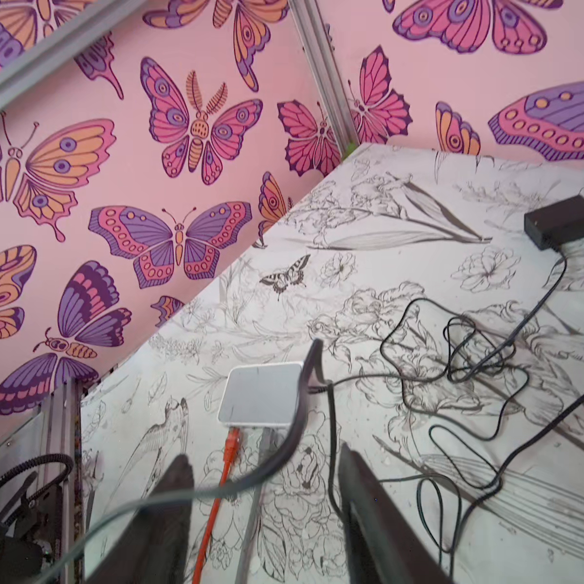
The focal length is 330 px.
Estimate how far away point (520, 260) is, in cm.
34.3
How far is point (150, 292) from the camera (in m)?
0.65
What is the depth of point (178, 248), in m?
0.64
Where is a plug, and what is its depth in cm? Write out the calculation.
Location: (563, 222)
Endpoints: (556, 202), (569, 241)
Apparent size = √((569 − 556)² + (241 − 202)²) = 41 px
True size ≈ 3.9 cm
Depth = focal length × true size ÷ apparent size = 330 × 3.9 ÷ 41 = 31.4 cm
